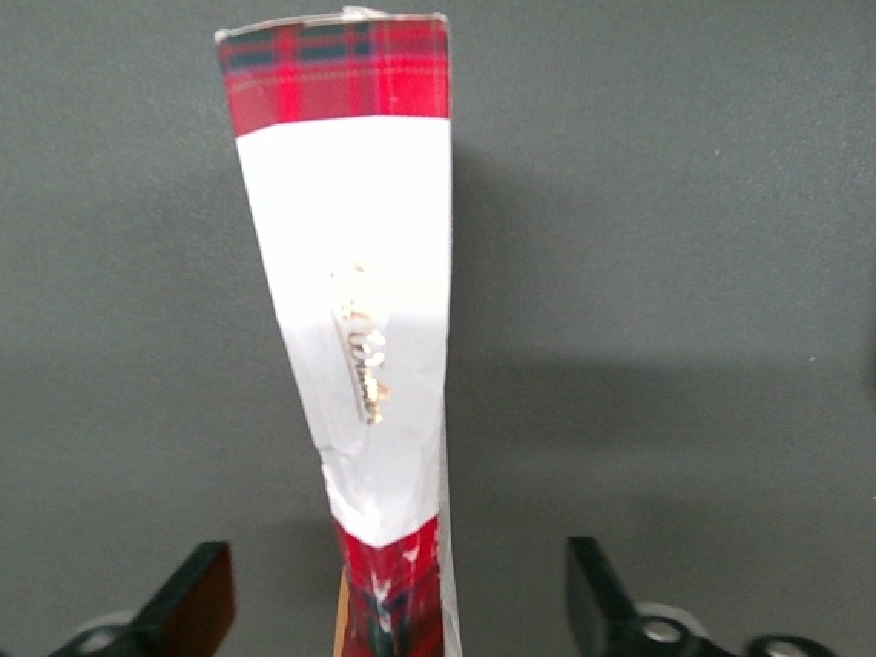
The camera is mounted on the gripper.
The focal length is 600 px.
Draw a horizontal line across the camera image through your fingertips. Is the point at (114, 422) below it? No.
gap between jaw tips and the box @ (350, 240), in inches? The fingertips are 3.8 inches from the box @ (350, 240).
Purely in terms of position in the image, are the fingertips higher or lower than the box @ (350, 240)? In the image, the fingertips appear lower than the box @ (350, 240).
